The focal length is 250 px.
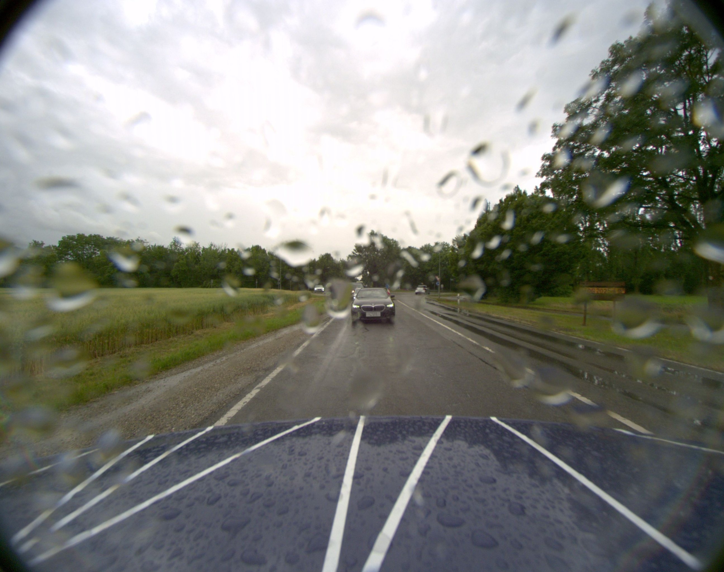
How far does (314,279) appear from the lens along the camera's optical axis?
67.5 metres

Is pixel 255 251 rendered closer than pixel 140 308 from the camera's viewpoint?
No

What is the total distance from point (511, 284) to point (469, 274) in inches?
218

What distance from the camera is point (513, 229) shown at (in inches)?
857

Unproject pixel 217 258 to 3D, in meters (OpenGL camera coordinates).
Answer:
(-44.05, 9.15, -76.66)

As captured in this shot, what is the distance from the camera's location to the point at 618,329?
979 centimetres

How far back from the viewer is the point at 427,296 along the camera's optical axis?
118 feet

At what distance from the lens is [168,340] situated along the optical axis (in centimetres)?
874

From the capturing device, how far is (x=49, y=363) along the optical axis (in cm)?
562

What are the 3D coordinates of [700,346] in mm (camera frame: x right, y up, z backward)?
(9567, -1641, -7205)

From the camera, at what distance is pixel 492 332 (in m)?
8.96

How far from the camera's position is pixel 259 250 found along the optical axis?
66.8 m

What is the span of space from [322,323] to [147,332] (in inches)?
248

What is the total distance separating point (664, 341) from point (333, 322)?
37.6ft

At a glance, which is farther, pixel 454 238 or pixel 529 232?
pixel 454 238

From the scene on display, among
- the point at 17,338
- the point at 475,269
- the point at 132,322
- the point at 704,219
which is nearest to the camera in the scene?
the point at 17,338

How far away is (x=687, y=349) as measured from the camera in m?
6.91

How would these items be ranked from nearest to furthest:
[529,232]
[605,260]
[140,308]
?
[140,308] → [529,232] → [605,260]

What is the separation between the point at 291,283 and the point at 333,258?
44.3 feet

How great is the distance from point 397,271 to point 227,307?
4082 cm

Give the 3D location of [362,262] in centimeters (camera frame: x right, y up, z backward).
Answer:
(-15, 507, -4928)

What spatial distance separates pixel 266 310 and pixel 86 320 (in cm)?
920

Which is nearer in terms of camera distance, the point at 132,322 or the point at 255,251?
the point at 132,322
